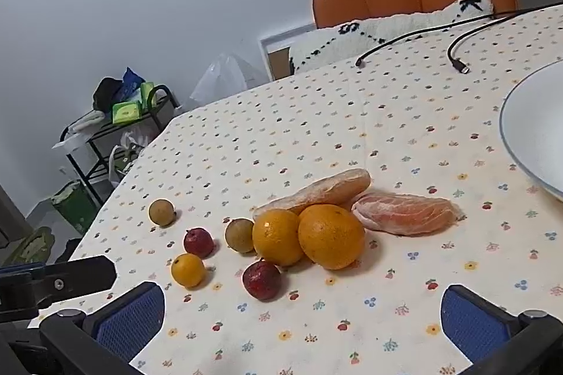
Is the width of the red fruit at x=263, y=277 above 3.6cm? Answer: no
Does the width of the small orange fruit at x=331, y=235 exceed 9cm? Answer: no
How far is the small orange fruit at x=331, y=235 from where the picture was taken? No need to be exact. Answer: 26cm
